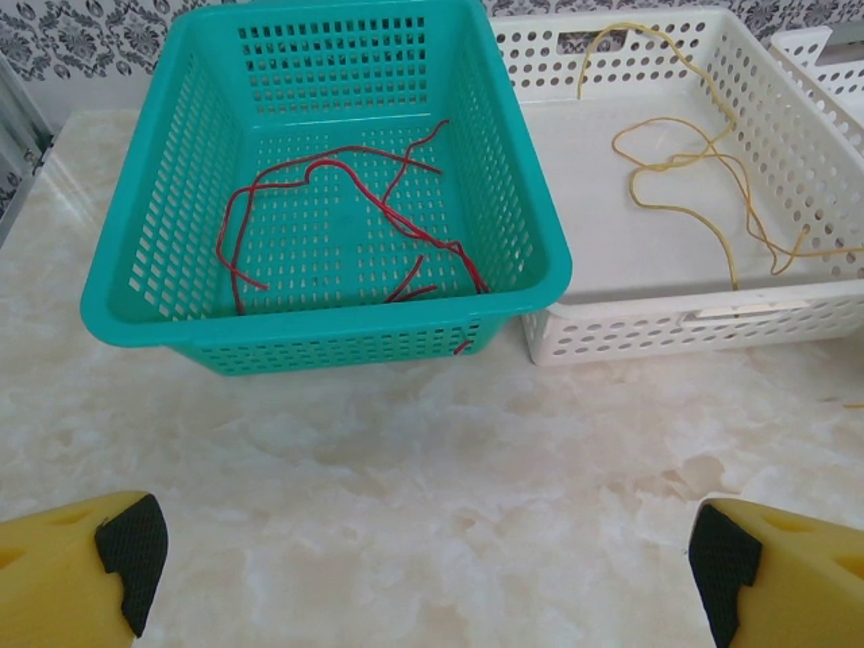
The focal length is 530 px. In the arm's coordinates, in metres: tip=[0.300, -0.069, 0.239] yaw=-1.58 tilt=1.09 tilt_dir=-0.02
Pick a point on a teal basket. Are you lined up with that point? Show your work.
Teal basket: pixel (135, 290)
Spot straight below the gripper: below the image
Error right in the image ~ -0.166 m
Error up in the image ~ 0.166 m
Image right, in the arm's axes = (cos(yaw), sin(yaw)) = (cos(-1.58), sin(-1.58)) = (-0.009, -1.000)
Image up, in the arm's axes = (-sin(yaw), cos(yaw)) = (1.000, -0.009)
Move = error right * image right + error up * image up = -0.166 * (-0.009, -1.000) + 0.166 * (1.000, -0.009) = (0.167, 0.165) m
Target = tip + move = (0.300, -0.069) + (0.167, 0.165) = (0.467, 0.096) m
Distance to move = sqrt(0.167**2 + 0.165**2) = 0.235 m
Lined up (within 0.02 m)? 0.235 >= 0.02, so no
